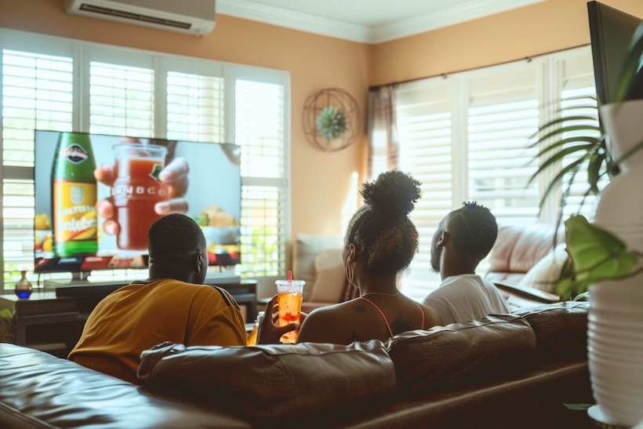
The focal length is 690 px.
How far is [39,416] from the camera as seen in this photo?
1.16m

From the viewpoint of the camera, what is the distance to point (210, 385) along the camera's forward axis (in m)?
1.17

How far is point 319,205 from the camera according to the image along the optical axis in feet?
20.4

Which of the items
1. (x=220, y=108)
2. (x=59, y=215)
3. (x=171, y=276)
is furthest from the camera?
(x=220, y=108)

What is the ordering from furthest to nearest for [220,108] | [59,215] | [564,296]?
[220,108]
[59,215]
[564,296]

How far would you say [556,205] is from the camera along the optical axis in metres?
5.14

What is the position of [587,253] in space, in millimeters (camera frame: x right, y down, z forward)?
(322, 47, 829)

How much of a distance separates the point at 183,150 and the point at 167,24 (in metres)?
0.94

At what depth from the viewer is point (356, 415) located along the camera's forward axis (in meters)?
1.24

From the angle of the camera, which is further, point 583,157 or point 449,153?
point 449,153

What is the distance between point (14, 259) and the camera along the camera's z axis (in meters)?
4.52

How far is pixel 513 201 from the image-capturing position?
5.41 metres

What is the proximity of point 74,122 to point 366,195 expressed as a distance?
3318 millimetres

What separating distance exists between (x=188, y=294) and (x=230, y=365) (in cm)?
74

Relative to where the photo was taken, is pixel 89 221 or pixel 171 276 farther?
pixel 89 221

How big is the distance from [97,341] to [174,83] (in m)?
3.66

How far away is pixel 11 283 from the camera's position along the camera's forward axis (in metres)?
4.50

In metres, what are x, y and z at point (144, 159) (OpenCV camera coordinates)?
(-1.26, -0.39, 4.88)

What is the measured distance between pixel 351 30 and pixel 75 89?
106 inches

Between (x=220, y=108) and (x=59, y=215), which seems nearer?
(x=59, y=215)

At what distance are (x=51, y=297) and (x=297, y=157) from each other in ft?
8.56

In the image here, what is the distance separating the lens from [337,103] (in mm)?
6328

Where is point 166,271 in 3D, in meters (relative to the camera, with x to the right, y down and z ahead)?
(-0.47, 0.18, 2.10)
